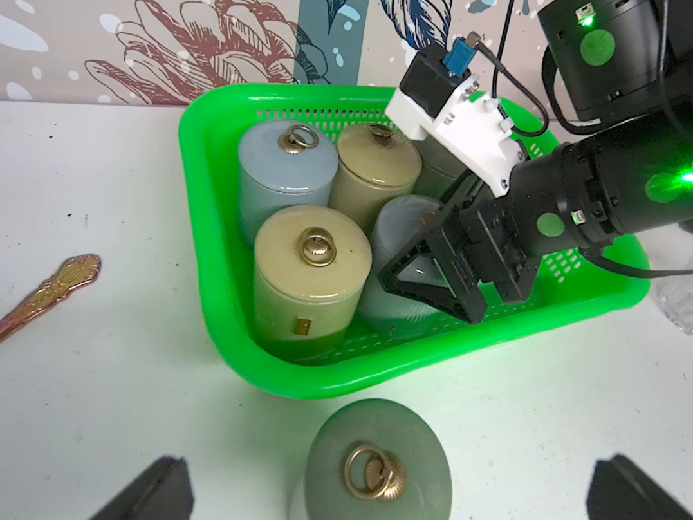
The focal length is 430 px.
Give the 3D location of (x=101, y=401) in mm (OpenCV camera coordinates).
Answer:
(-159, 86, 313)

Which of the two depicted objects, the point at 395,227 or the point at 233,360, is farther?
the point at 395,227

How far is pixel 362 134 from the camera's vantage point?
1.234 ft

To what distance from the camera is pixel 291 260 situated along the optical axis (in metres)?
0.283

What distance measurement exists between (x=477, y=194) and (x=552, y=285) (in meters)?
0.242

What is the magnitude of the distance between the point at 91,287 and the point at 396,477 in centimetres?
26.8

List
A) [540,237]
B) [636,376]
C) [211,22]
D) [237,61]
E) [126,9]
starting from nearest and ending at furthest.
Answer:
[540,237] < [636,376] < [126,9] < [211,22] < [237,61]

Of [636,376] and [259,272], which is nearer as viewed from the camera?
[259,272]

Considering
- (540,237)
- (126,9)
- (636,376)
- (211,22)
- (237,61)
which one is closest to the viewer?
(540,237)

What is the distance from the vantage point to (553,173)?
0.231 m

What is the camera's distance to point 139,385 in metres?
0.323

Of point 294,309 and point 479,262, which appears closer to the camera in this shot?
point 479,262

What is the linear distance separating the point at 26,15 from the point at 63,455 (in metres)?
0.385

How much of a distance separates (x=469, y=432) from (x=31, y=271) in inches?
13.99

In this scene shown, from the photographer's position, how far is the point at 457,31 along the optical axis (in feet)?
1.876

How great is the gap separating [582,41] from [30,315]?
38.4cm

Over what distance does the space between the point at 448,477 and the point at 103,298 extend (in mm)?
277

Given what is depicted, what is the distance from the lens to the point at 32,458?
0.289m

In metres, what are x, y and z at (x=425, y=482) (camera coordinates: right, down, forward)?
(0.042, 0.107, 0.230)

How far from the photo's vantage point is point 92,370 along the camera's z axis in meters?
0.323

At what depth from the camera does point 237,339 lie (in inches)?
9.81

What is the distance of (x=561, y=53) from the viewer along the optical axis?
199 millimetres

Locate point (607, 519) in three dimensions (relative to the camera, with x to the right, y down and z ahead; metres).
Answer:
(0.055, 0.051, 0.089)
